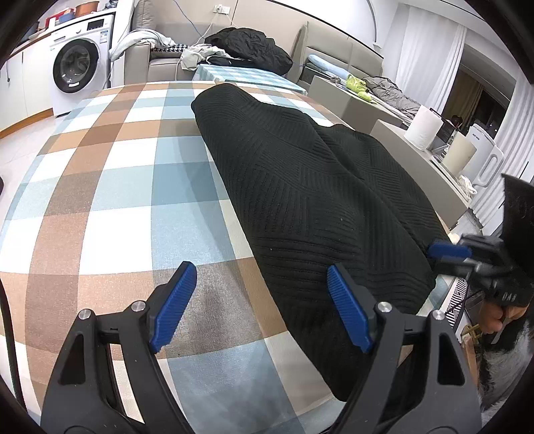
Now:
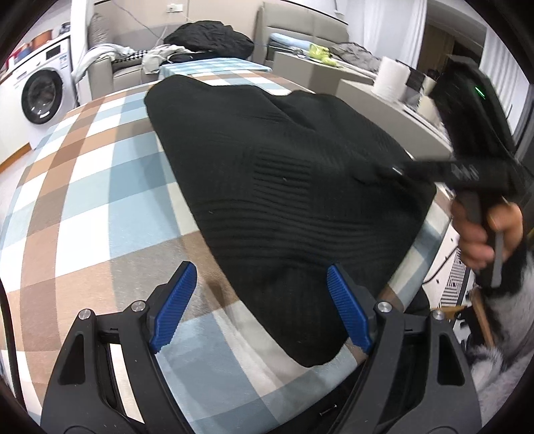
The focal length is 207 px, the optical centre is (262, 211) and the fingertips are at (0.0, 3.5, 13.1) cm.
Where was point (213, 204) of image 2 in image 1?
[271, 241]
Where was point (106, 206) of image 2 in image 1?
[149, 209]
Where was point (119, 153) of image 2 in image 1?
[163, 150]
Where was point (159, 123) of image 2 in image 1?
[210, 132]
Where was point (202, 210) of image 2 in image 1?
[260, 245]
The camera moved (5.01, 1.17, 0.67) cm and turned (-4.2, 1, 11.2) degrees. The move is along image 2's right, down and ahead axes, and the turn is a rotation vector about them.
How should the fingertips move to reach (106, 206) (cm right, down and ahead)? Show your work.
Same point in image 1: (149, 209)
Lens distortion: too large to triangulate
Estimated depth ~ 17.4 cm
Right of the camera ~ -16.5 cm
Down from the camera ~ -0.5 cm
Offset = (right, down, depth) - fingertips = (-16.5, -0.5, 17.4) - (0.0, 3.5, 13.1) = (-16.5, -4.0, 4.3) cm
Between the fingers? no
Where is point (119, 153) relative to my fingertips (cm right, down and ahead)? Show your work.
Same point in image 1: (163, 150)
Lens distortion: too large to triangulate
Estimated depth ~ 23.6 cm
Right of the camera ~ -20.5 cm
Down from the camera ~ -8.3 cm
Offset = (right, down, depth) - fingertips = (-20.5, -8.3, 23.6) - (0.0, 3.5, 13.1) = (-20.5, -11.8, 10.5) cm
Between the fingers? no
